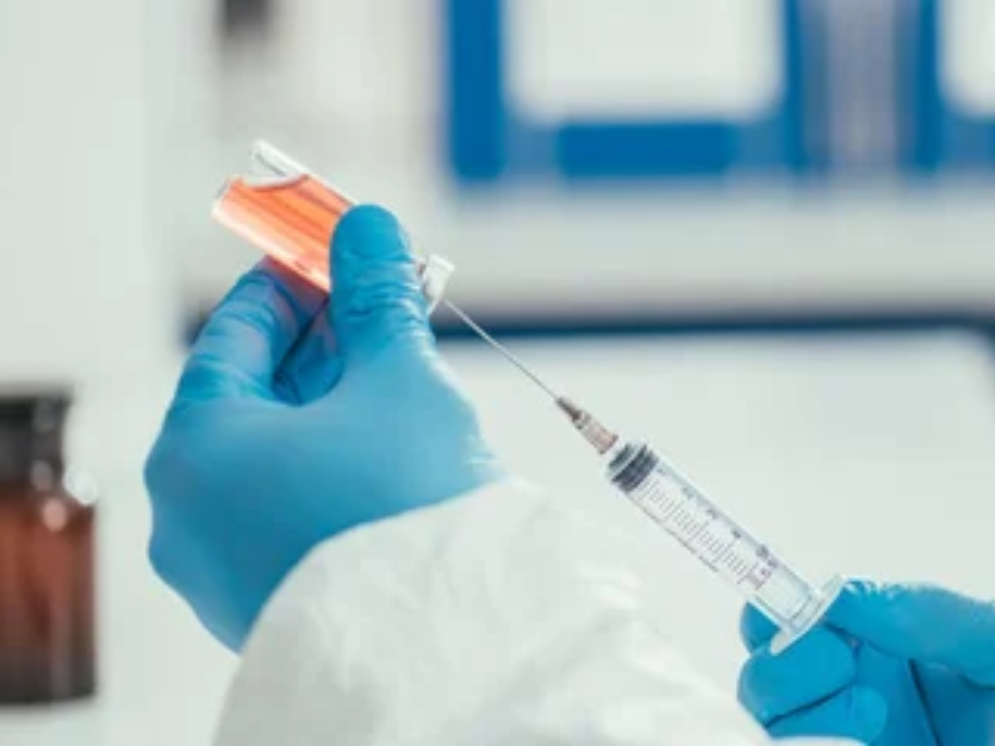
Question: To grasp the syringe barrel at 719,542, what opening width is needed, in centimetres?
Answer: around 1.2 centimetres

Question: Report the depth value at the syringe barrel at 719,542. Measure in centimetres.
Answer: around 81.3 centimetres

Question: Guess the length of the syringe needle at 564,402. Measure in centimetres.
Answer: around 5.4 centimetres

